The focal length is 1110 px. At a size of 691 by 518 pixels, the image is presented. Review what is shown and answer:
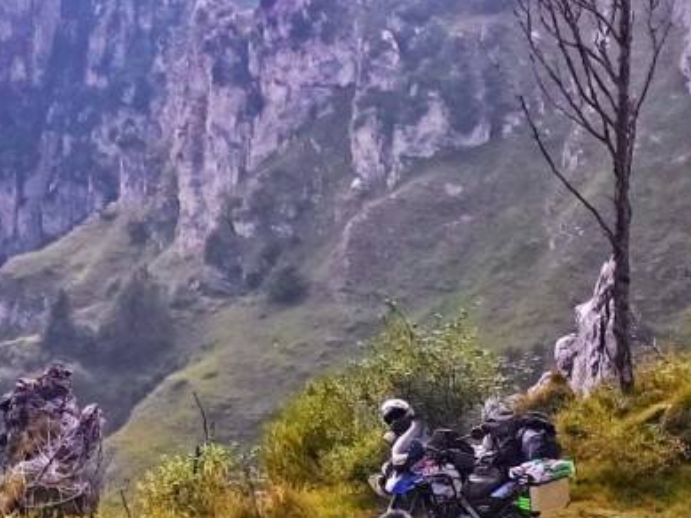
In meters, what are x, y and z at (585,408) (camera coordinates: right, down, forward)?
(4.19, 2.71, 20.34)

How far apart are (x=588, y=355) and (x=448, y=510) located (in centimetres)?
2119

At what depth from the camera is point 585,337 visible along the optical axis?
35.7 m

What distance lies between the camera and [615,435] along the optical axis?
60.6 ft

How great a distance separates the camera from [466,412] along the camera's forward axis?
2620 cm

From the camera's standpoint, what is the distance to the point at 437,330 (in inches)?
1133

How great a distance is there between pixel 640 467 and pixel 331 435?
4785 millimetres

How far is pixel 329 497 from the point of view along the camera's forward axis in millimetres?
15756

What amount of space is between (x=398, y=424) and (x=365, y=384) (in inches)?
482

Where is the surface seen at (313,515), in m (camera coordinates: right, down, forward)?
(-0.46, 3.42, 14.65)

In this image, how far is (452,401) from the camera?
1032 inches

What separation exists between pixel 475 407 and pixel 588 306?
1427 centimetres

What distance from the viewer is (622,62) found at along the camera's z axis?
21.0 metres

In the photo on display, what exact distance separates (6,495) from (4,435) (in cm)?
2658

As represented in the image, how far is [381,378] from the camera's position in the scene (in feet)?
85.5

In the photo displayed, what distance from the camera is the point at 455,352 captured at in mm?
27713

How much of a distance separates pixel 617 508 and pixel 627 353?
16.4ft

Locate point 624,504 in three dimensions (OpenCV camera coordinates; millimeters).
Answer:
(4082, 3692, 16984)
